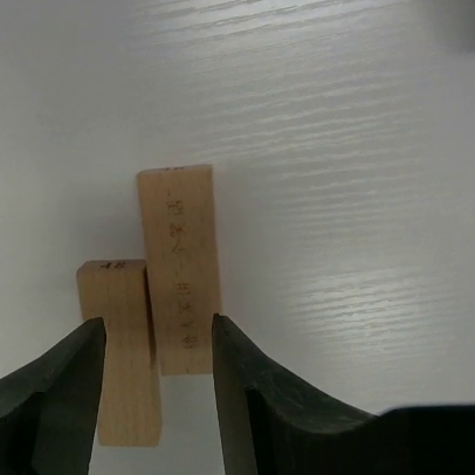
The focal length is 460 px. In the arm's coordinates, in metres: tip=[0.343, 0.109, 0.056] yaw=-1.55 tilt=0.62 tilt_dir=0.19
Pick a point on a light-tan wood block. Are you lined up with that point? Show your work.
Light-tan wood block: pixel (114, 293)
Where the gripper would land, going straight down: (165, 309)
Error right in the picture ≈ -0.019 m
Error up in the picture ≈ 0.005 m
Picture right, in the arm's axes = (cos(yaw), sin(yaw)) = (cos(-1.55), sin(-1.55)) = (0.021, -1.000)
Picture up, in the arm's axes = (-sin(yaw), cos(yaw)) = (1.000, 0.021)
Move = error right · picture right + error up · picture up = -0.019 · (0.021, -1.000) + 0.005 · (1.000, 0.021) = (0.005, 0.019) m
Target = tip + move = (0.343, 0.109) + (0.005, 0.019) = (0.348, 0.128) m
Distance to move = √(0.005² + 0.019²) = 0.01965 m
Lined up (within 0.02 m)? 0.01965 < 0.02, so yes
